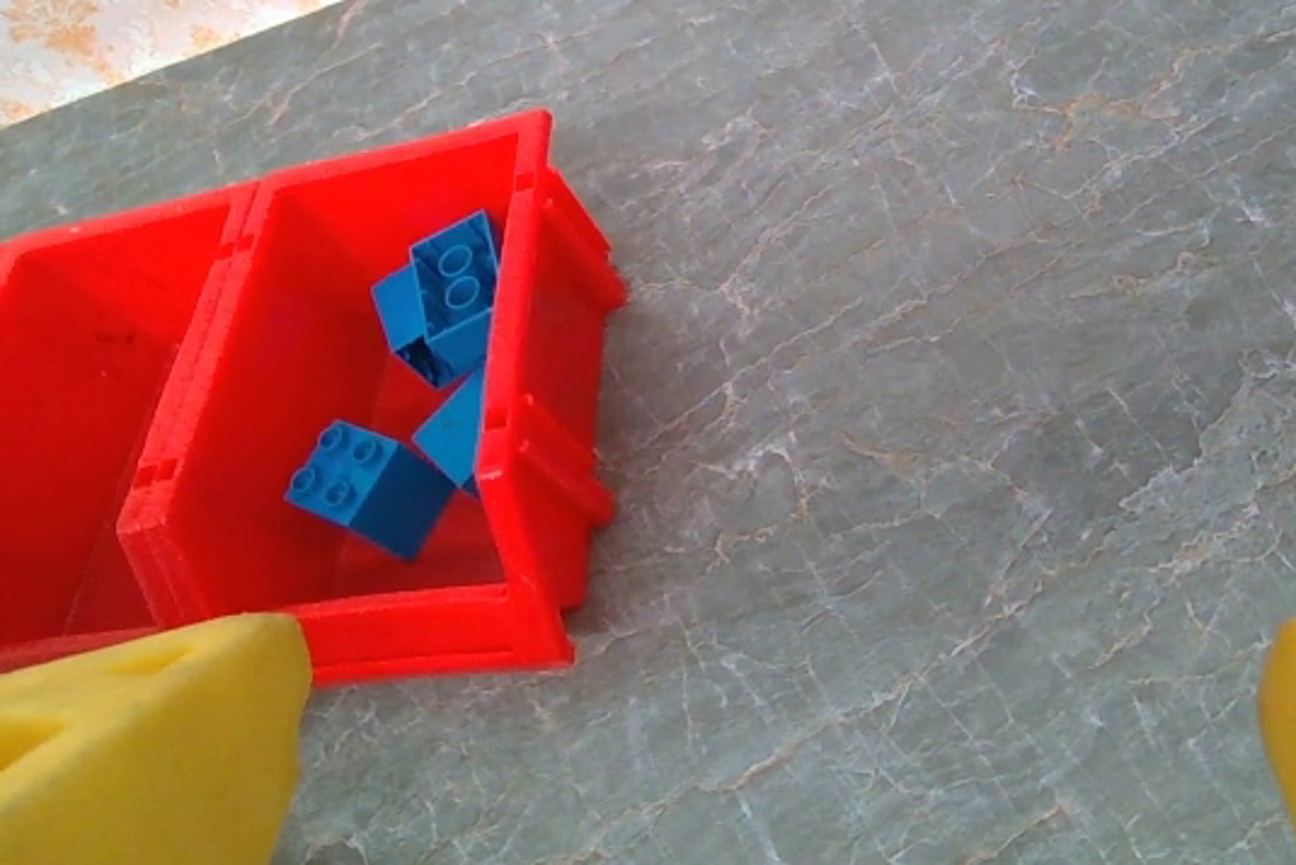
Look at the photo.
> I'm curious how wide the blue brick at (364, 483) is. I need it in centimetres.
Approx. 3.1 centimetres
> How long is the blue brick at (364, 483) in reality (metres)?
Approx. 0.048 metres
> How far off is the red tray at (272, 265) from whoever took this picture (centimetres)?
Approx. 34.3 centimetres
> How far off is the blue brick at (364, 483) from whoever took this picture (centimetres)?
Approx. 31.6 centimetres
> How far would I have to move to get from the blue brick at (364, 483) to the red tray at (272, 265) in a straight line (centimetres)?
Approx. 9.1 centimetres
